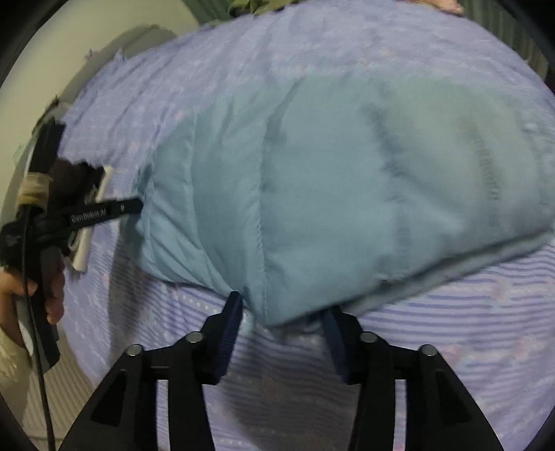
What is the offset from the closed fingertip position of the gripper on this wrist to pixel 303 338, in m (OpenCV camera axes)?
(0.016, 0.036, 0.015)

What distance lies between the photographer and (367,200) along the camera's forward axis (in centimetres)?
10.4

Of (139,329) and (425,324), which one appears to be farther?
(139,329)

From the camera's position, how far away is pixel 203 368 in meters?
0.065

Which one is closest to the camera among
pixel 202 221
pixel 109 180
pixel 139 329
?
pixel 202 221

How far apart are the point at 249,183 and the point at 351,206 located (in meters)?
0.064

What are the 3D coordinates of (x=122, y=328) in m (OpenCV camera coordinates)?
(-0.223, 0.128, 0.222)

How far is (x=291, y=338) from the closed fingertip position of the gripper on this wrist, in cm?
4.2

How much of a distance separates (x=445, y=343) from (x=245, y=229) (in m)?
0.163

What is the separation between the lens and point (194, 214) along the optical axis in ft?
0.513

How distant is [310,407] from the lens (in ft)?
0.410

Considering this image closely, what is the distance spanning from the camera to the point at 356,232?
102 millimetres

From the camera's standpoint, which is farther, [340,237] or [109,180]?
[109,180]

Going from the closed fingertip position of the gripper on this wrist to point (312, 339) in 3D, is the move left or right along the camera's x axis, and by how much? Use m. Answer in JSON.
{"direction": "right", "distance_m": 0.022}

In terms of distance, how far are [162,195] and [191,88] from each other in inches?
12.42

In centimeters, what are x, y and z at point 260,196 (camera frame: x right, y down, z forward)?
(-1.2, -2.5, 12.7)

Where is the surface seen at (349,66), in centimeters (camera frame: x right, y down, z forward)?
(9.2, -23.1, 20.7)

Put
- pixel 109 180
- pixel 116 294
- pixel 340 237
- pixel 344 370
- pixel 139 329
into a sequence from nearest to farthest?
1. pixel 344 370
2. pixel 340 237
3. pixel 139 329
4. pixel 116 294
5. pixel 109 180

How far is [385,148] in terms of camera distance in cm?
10.5

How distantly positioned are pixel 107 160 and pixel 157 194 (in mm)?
456

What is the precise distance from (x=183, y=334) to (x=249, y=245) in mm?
129

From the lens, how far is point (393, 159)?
0.102 m

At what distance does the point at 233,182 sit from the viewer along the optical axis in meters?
0.136

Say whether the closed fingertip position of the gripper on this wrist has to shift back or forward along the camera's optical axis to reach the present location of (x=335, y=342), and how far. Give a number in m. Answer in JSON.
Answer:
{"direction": "back", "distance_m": 0.043}

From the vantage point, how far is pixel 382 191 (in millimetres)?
103

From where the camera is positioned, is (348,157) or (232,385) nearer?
(348,157)

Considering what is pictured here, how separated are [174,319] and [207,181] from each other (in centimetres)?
14.0
